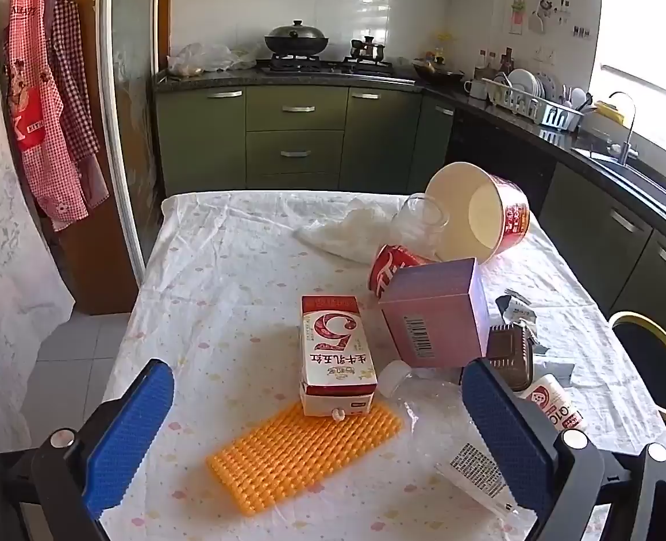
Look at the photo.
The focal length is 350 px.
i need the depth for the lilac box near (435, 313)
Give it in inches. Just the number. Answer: 10.5
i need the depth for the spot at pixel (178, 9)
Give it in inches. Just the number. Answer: 54.3
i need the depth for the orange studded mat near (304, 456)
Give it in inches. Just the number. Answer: 8.7
